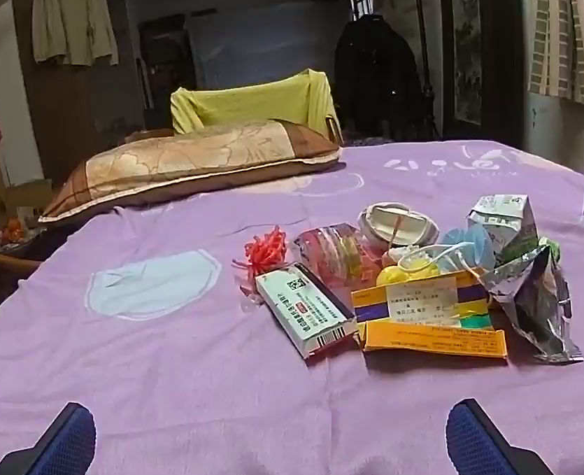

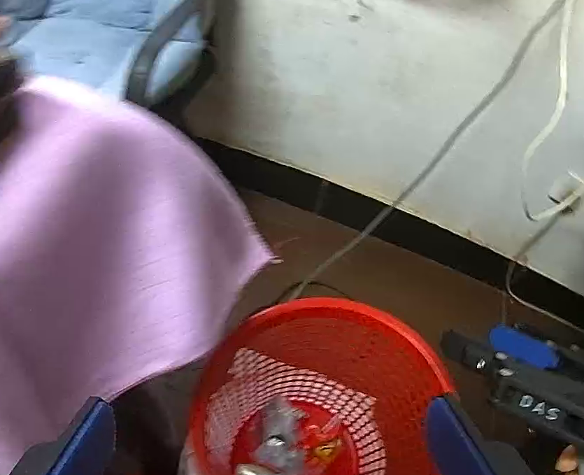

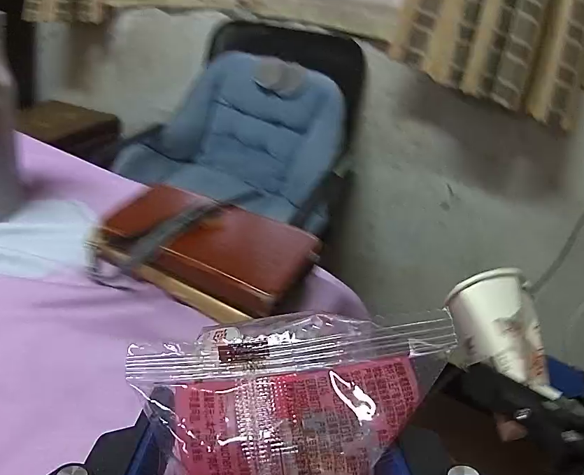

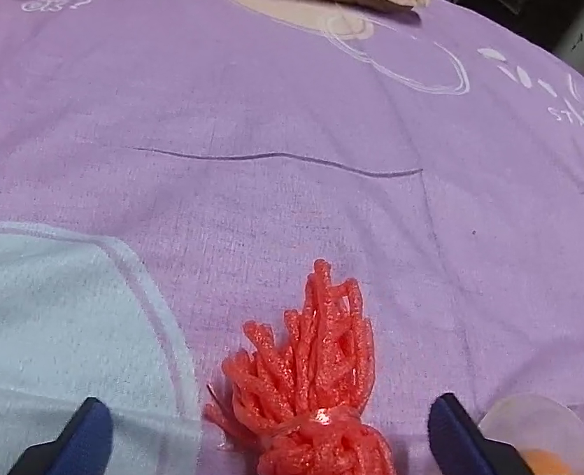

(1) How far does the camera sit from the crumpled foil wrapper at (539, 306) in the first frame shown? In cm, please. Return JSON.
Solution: {"result_cm": 26.6}
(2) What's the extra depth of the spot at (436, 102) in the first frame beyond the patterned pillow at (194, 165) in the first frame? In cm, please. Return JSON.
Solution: {"result_cm": 171.8}
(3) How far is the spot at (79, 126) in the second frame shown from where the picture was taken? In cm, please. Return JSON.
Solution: {"result_cm": 14.3}
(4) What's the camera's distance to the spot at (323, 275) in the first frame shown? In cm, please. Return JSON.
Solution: {"result_cm": 35.8}
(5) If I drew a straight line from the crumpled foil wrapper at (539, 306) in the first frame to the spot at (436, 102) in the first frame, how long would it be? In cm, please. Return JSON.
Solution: {"result_cm": 253.7}
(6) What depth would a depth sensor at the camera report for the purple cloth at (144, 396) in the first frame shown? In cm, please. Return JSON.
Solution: {"result_cm": 27.5}
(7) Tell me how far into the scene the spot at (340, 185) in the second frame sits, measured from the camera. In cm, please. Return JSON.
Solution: {"result_cm": 113.5}
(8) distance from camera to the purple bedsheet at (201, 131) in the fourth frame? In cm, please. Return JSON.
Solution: {"result_cm": 20.2}
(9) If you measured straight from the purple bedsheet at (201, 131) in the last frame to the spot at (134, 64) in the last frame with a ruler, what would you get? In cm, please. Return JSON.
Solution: {"result_cm": 7.6}
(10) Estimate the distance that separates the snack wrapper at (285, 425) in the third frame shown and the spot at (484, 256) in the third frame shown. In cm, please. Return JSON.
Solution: {"result_cm": 108.1}
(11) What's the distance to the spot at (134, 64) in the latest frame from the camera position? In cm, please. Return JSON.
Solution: {"result_cm": 23.0}
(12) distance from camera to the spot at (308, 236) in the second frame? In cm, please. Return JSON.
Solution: {"result_cm": 117.4}
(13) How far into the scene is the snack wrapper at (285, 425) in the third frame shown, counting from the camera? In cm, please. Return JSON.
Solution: {"result_cm": 8.6}
